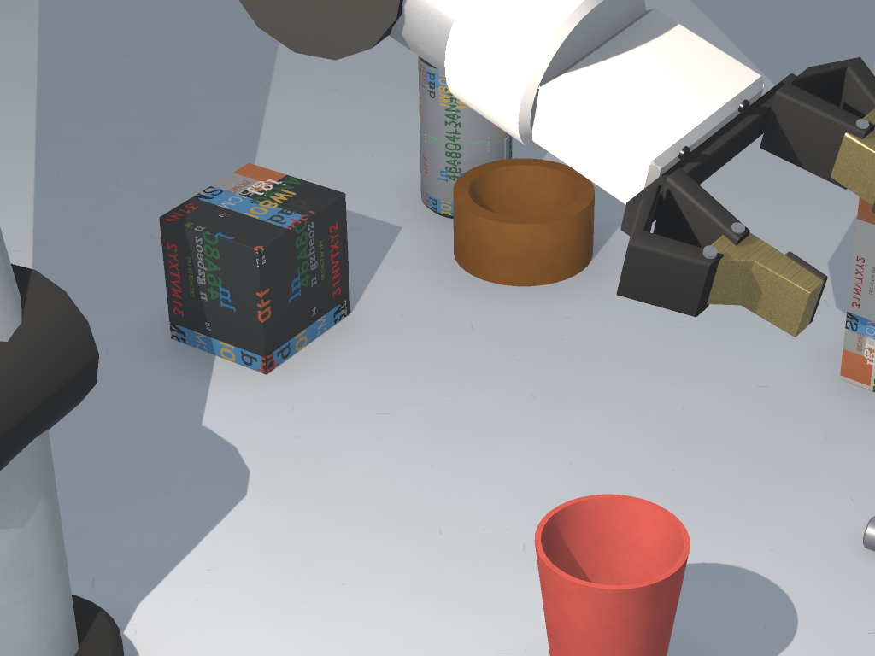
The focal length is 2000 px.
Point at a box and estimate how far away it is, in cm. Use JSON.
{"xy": [256, 266], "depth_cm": 122.8}
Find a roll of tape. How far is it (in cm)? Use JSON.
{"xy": [523, 238], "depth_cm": 133.9}
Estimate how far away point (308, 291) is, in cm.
128.0
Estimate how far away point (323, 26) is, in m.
0.738
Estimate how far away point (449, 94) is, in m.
1.386
